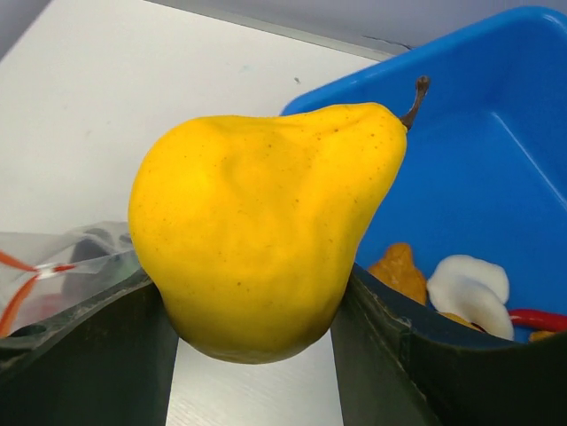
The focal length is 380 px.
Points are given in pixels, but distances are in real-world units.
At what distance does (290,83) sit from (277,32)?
0.104 metres

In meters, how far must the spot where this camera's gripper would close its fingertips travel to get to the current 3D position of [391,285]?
0.292

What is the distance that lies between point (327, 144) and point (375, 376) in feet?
0.193

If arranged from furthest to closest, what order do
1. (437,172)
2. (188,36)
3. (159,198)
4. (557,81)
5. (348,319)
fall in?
(188,36), (437,172), (557,81), (348,319), (159,198)

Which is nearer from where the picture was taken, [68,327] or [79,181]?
[68,327]

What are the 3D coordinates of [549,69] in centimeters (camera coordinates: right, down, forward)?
(27.0, -14.6, 40.0)

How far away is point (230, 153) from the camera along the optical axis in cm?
9.4

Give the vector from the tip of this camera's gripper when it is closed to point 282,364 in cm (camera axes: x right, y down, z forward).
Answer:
(0.9, 14.6, 26.6)

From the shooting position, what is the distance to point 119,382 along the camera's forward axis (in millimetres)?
75

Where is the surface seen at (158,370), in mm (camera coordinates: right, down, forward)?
(-34, 43, 102)

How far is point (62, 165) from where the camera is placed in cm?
54.8

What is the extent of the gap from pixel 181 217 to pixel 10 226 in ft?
1.861

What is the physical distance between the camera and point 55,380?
52mm

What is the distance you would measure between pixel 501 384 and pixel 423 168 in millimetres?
459

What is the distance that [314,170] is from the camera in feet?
0.330

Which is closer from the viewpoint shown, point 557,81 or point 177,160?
point 177,160

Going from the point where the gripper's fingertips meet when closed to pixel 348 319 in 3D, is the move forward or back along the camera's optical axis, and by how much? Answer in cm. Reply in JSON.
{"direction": "back", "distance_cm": 3.7}

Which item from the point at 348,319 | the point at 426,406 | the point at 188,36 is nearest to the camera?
the point at 426,406

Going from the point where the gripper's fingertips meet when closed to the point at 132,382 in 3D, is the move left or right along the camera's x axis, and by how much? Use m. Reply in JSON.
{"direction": "left", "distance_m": 0.023}

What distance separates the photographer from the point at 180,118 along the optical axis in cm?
55.2

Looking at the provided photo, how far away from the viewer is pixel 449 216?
450mm

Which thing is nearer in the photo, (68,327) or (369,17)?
(68,327)

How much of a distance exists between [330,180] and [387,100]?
35.2 cm

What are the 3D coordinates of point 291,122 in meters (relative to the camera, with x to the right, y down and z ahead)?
(0.002, -0.026, 0.110)

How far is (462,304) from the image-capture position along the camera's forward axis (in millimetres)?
389

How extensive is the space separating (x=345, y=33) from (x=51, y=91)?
481 mm

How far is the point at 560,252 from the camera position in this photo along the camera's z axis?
1.381 feet
